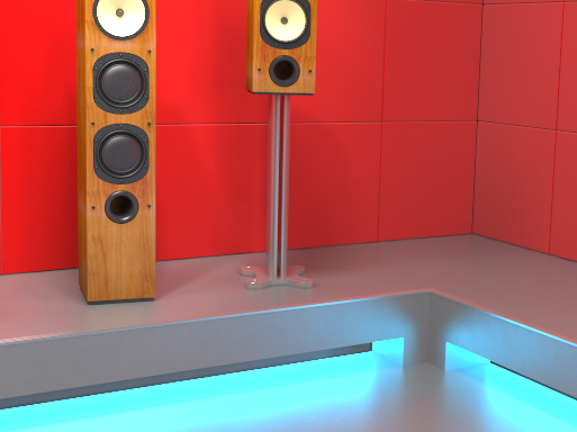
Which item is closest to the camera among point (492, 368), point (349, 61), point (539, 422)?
point (539, 422)

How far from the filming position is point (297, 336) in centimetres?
310

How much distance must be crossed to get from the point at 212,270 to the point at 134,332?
0.75m

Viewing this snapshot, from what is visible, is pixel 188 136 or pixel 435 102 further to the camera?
pixel 435 102

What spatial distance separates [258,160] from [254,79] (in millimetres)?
668

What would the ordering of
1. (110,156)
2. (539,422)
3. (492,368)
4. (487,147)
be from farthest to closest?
(487,147)
(492,368)
(110,156)
(539,422)

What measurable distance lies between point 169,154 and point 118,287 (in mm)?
722

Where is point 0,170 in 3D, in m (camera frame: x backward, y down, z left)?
(-3.40, -0.15, 0.95)

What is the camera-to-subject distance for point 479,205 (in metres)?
4.31

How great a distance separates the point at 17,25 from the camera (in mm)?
3343

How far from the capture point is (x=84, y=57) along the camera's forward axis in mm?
2963

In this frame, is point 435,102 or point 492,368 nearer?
point 492,368

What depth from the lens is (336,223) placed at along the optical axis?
4.04 m

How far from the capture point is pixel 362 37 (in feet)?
13.0

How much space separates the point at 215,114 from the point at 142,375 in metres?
1.18

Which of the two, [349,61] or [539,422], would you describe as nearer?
[539,422]

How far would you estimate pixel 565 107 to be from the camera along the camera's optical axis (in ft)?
12.5

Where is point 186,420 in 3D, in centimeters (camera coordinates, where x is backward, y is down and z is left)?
(-283, 57, 28)

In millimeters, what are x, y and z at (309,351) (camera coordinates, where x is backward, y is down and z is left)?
(-3131, 423, -68)

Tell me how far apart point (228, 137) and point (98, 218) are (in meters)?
0.85

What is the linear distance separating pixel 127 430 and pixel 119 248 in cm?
58

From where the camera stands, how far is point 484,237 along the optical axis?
428cm

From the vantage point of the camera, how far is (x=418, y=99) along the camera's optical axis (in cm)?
413
